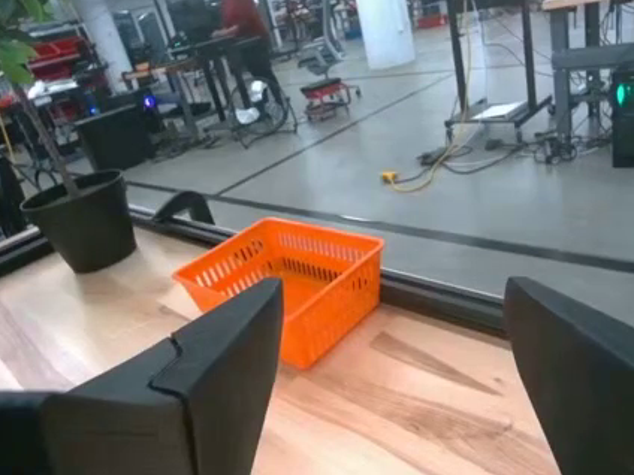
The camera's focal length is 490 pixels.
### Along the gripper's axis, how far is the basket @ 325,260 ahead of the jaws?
I'd say 28.8 cm.

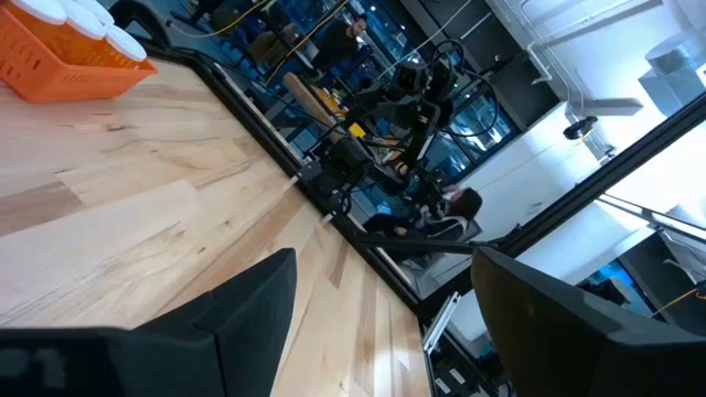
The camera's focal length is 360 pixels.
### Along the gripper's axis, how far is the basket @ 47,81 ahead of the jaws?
I'd say 22.3 cm.

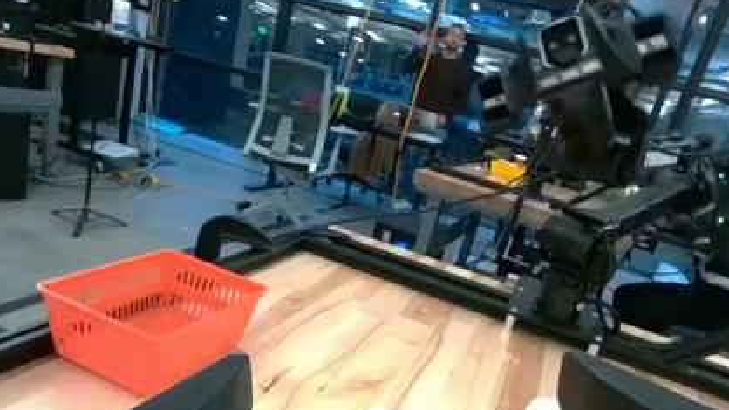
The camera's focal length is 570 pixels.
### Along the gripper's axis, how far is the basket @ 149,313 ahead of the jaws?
I'd say 36.5 cm.

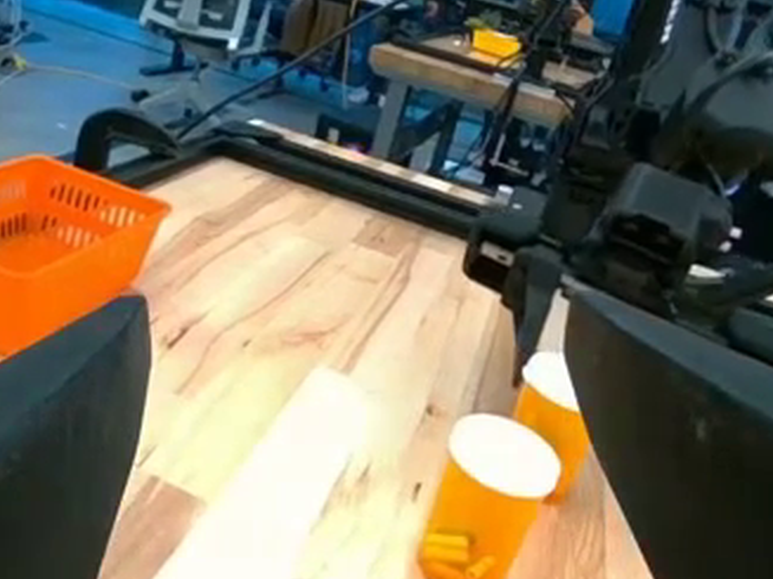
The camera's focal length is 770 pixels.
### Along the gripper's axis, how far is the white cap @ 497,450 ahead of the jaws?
I'd say 16.5 cm.

